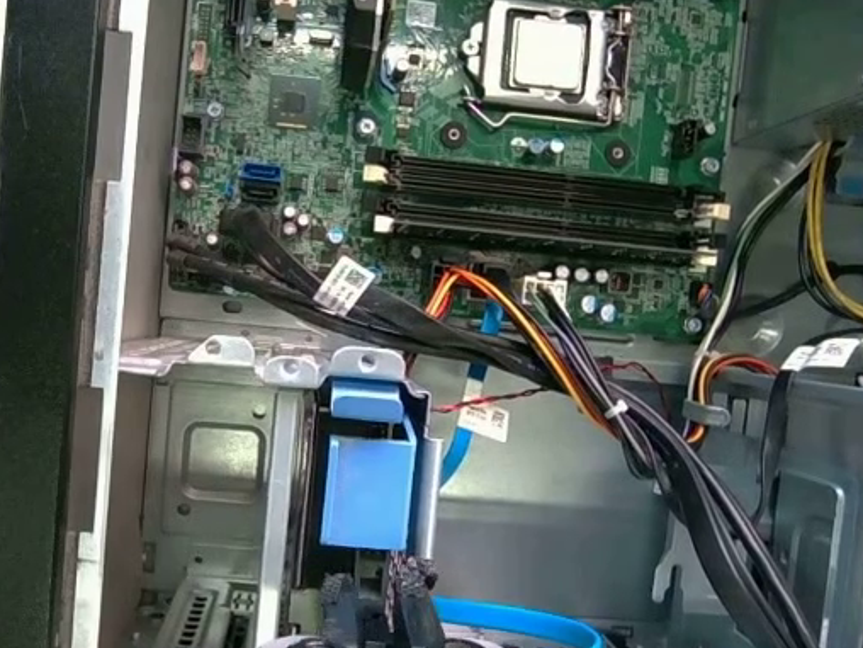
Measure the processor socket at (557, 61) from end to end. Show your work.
Physical span ≈ 7.5 cm
Endpoints: (462, 54), (628, 67)
Span in the image = √((628 - 462)² + (67 - 54)²) = 167 px
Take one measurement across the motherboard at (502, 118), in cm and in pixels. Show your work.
Physical span ≈ 24.4 cm
Endpoints: (182, 97), (726, 134)
Span in the image = √((726 - 182)² + (134 - 97)²) = 545 px
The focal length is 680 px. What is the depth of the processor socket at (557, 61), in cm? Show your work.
Distance from the camera = focal length · physical span / span in the image = 680 · 7.5 / 167 = 30.5 cm
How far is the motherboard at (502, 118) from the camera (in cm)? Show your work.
Distance from the camera = focal length · physical span / span in the image = 680 · 24.4 / 545 = 30.4 cm
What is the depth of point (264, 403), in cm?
31.1
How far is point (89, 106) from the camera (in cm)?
13.6
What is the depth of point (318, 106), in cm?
29.2
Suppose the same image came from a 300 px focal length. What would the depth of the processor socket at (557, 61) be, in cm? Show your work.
Distance from the camera = focal length · physical span / span in the image = 300 · 7.5 / 167 = 13.5 cm
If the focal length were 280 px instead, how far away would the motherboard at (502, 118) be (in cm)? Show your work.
Distance from the camera = focal length · physical span / span in the image = 280 · 24.4 / 545 = 12.5 cm
